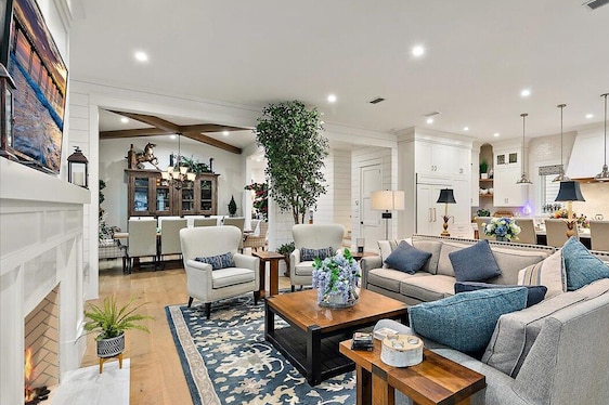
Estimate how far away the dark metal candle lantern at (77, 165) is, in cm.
287.5
